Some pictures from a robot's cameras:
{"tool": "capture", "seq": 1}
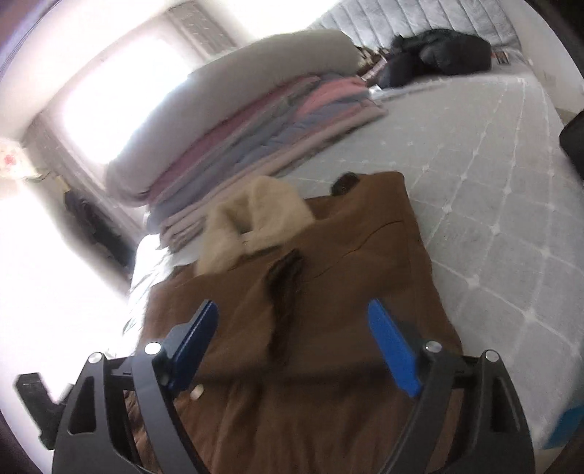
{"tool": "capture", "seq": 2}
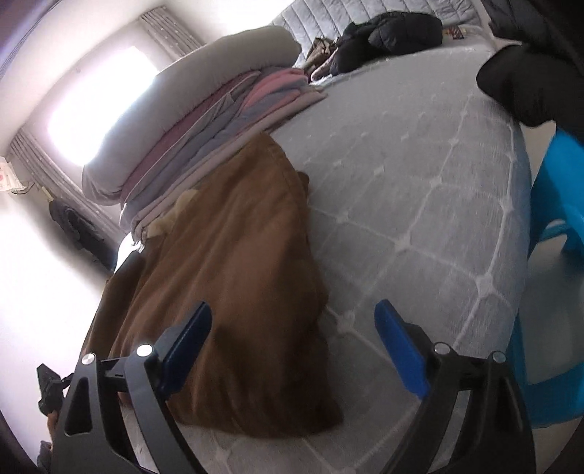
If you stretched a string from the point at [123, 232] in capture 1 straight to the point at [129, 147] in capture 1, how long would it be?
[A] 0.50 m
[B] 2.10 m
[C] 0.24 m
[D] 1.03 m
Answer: B
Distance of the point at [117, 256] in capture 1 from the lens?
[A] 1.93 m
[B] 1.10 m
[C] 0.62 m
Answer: A
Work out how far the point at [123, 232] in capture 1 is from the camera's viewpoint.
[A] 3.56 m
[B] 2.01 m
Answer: B
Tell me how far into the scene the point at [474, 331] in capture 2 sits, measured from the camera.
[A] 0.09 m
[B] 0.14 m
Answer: A
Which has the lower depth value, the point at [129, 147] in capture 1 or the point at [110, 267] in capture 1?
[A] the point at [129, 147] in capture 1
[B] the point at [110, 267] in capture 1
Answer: A
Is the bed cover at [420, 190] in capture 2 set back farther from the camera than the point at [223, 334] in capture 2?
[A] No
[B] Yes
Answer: B
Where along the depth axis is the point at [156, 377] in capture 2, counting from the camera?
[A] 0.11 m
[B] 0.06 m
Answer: B
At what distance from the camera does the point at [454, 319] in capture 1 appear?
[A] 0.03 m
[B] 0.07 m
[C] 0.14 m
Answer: C
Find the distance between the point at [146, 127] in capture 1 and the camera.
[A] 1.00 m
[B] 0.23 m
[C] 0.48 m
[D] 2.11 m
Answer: C
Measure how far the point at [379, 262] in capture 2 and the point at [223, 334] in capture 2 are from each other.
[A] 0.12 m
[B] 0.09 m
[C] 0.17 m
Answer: A
